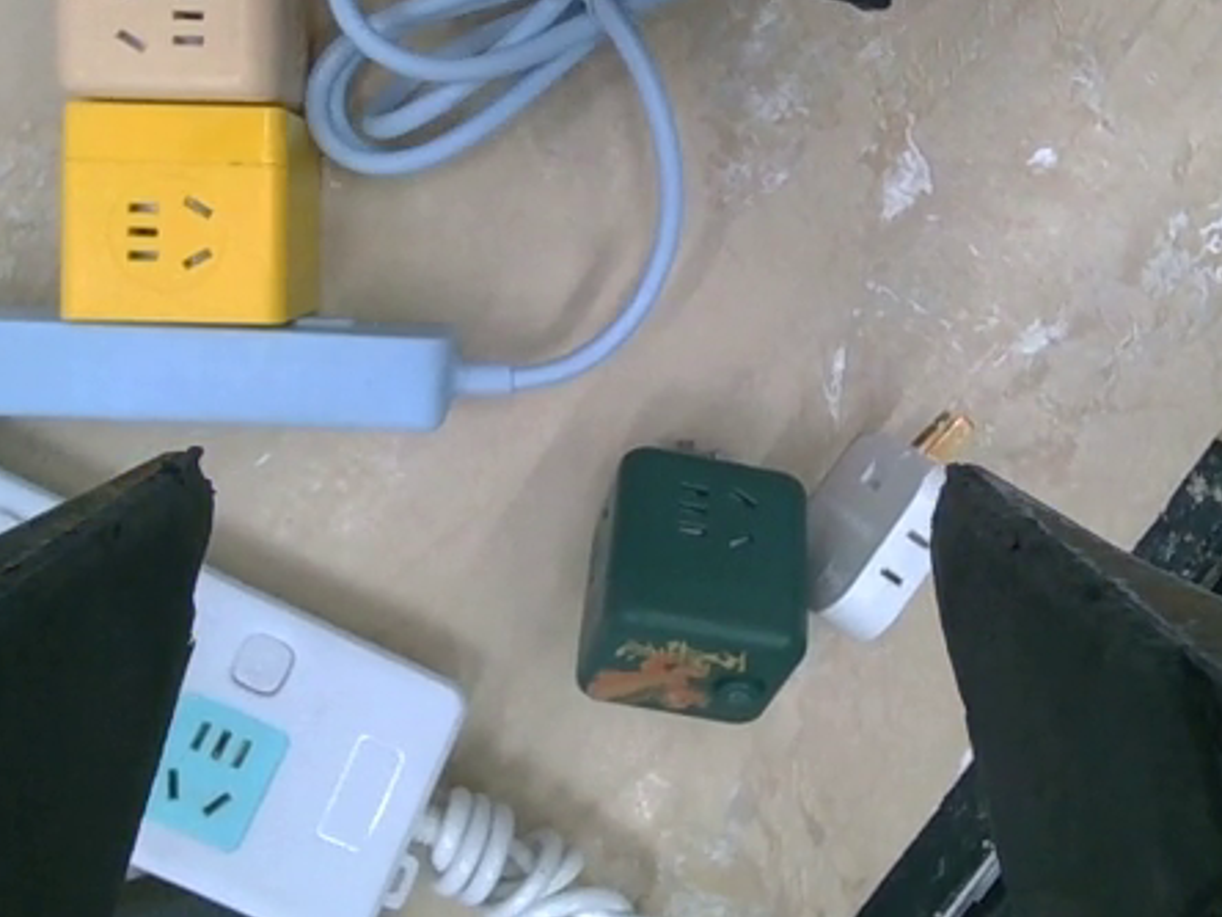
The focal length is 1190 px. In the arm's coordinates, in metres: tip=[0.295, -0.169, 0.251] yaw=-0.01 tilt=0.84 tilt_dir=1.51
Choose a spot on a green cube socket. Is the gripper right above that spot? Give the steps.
Green cube socket: at (692, 643)
Spot straight below the gripper: (560, 363)
Gap right in the picture ≈ 0.036 m
Gap up in the picture ≈ -0.071 m
Picture right, in the arm's axes = (cos(yaw), sin(yaw)) = (cos(-0.01), sin(-0.01)) = (1.000, -0.010)
Picture up, in the arm's axes = (-sin(yaw), cos(yaw)) = (0.010, 1.000)
Move = gap right × picture right + gap up × picture up = 0.036 × (1.000, -0.010) + (-0.071) × (0.010, 1.000) = (0.035, -0.071) m
Goal = tip + move = (0.295, -0.169) + (0.035, -0.071) = (0.330, -0.240) m
Length of the move = √(0.035² + (-0.071)²) = 0.079 m
Lined up (within 0.02 m)? 0.079 ≥ 0.02, so no
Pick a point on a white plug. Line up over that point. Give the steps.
White plug: at (879, 491)
Spot straight below the gripper: (560, 363)
Gap right in the picture ≈ 0.094 m
Gap up in the picture ≈ -0.036 m
Picture right, in the arm's axes = (cos(yaw), sin(yaw)) = (cos(-0.01), sin(-0.01)) = (1.000, -0.010)
Picture up, in the arm's axes = (-sin(yaw), cos(yaw)) = (0.010, 1.000)
Move = gap right × picture right + gap up × picture up = 0.094 × (1.000, -0.010) + (-0.036) × (0.010, 1.000) = (0.094, -0.037) m
Goal = tip + move = (0.295, -0.169) + (0.094, -0.037) = (0.389, -0.206) m
Length of the move = √(0.094² + (-0.037)²) = 0.101 m
Already lined up (within 0.02 m)? 0.101 ≥ 0.02, so no
